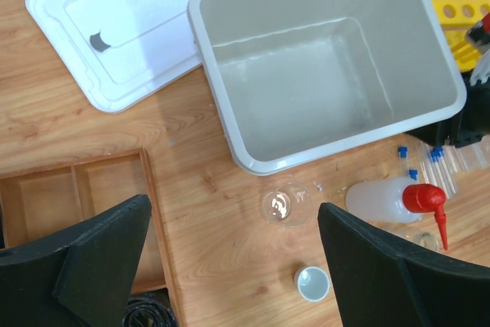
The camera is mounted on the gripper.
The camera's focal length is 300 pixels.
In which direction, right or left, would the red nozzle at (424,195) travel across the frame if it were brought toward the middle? Left.
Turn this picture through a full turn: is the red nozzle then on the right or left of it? Right.
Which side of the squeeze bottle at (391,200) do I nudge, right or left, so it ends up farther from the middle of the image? Left.
